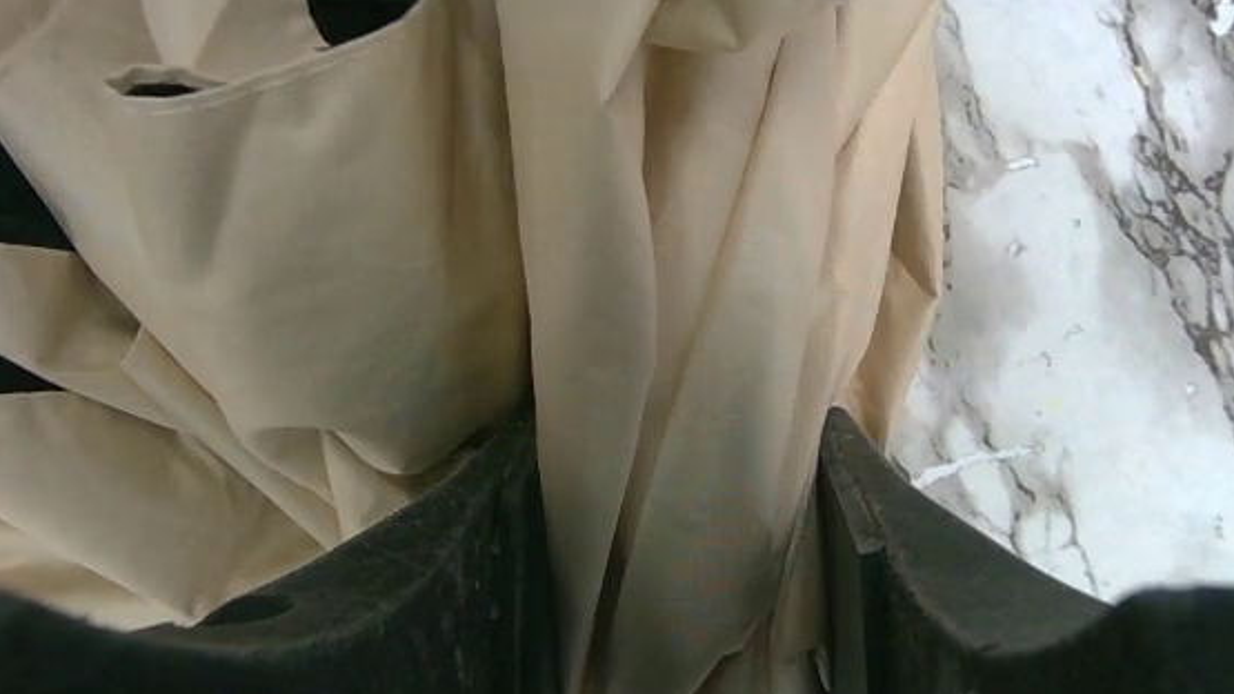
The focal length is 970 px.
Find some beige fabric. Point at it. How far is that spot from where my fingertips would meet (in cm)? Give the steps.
Where the fingertips would meet: pixel (696, 425), depth ≈ 14.9 cm
Beige fabric: pixel (576, 190), depth ≈ 9.5 cm
Forward = object depth - fingertip depth = 9.5 - 14.9 = -5.4 cm
Right of the fingertips ≈ -1.0 cm
Down from the fingertips ≈ -3.0 cm
Straight-line distance = √(forward² + right² + down²) = √((-5.4)² + (-1.0)² + (-3.0)²) = 6.3 cm
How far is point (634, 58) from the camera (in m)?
0.092
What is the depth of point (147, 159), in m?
0.096
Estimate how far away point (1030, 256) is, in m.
0.191
